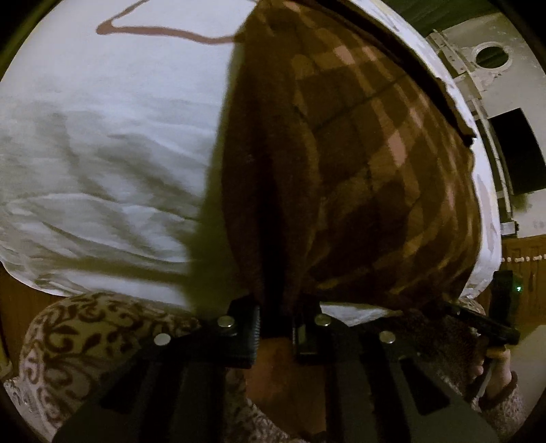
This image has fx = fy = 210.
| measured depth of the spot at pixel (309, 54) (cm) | 8 |
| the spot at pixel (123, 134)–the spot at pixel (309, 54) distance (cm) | 10 |
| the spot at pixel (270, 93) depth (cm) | 8 |
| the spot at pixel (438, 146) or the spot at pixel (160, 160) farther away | spot at pixel (438, 146) |
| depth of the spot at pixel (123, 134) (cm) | 6 |
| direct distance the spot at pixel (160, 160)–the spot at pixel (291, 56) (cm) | 8 |
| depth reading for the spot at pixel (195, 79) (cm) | 7 |
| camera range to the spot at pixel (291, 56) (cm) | 8 |
